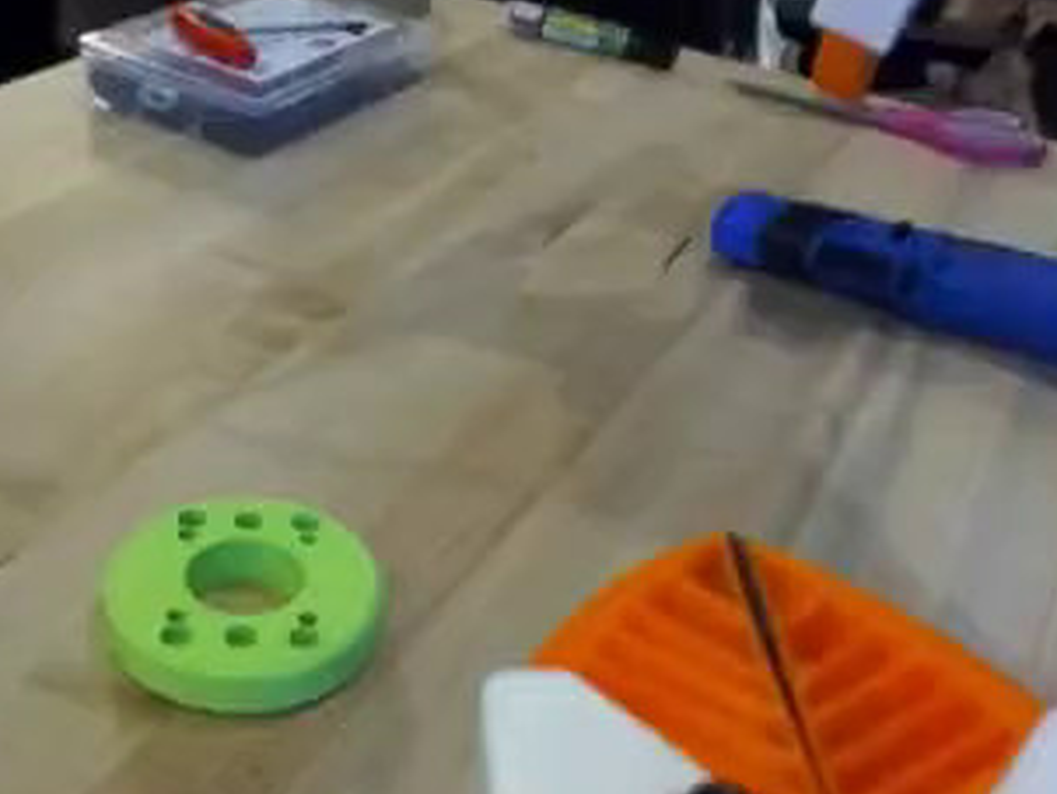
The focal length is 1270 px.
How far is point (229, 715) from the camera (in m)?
0.387
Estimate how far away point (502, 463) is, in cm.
50.8
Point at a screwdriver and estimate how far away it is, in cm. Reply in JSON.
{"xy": [922, 267], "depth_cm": 60.2}
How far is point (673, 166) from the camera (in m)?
0.773
